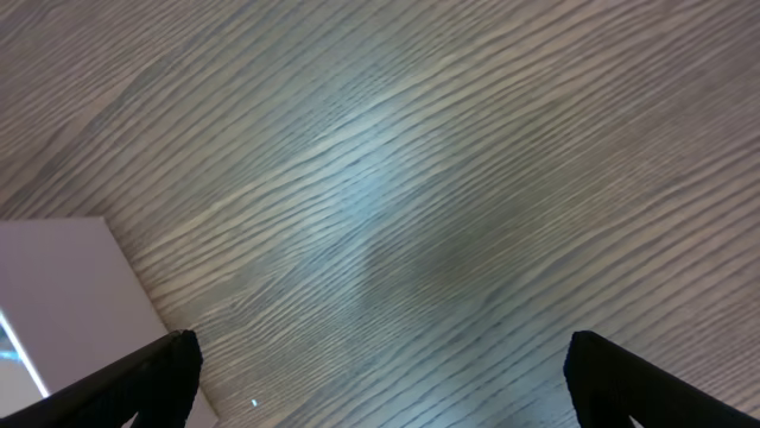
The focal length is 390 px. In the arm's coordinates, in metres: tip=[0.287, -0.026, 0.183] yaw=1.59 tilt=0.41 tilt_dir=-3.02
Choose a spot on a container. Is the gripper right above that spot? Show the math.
Container: at (59, 291)
Spot straight below the gripper: (389, 253)
Offset right in the picture: about -0.202 m
Offset up in the picture: about -0.017 m
Picture right, in the arm's axes = (cos(yaw), sin(yaw)) = (cos(1.59), sin(1.59)) = (-0.019, 1.000)
Picture up, in the arm's axes = (-sin(yaw), cos(yaw)) = (-1.000, -0.019)
Move = offset right * picture right + offset up * picture up = -0.202 * (-0.019, 1.000) + (-0.017) * (-1.000, -0.019) = (0.021, -0.202) m
Goal = tip + move = (0.287, -0.026) + (0.021, -0.202) = (0.308, -0.228) m
Length of the move = sqrt(0.021^2 + (-0.202)^2) = 0.203 m
Lined up (within 0.02 m)? 0.203 >= 0.02, so no
